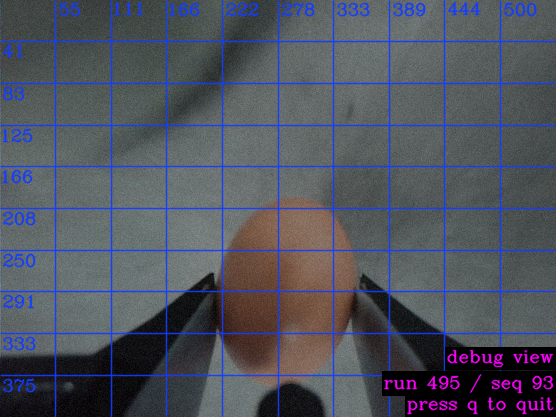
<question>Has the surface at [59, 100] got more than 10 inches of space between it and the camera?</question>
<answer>No</answer>
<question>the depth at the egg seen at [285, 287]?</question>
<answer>It's about 4.0 inches away.</answer>
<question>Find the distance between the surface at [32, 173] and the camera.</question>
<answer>8.1 inches or so.</answer>
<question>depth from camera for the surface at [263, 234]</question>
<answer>It's roughly 4.4 inches from the lens.</answer>
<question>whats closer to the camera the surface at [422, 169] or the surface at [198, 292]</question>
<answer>It looks like the surface at [198, 292] is nearer.</answer>
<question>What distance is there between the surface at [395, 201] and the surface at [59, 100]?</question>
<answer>6.1 inches</answer>
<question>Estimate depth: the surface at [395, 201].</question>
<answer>Estimated at 7.3 inches.</answer>
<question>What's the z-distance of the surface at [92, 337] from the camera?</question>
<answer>Somewhere near 8.1 inches.</answer>
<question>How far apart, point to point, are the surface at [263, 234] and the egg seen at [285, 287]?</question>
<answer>0.7 inches</answer>
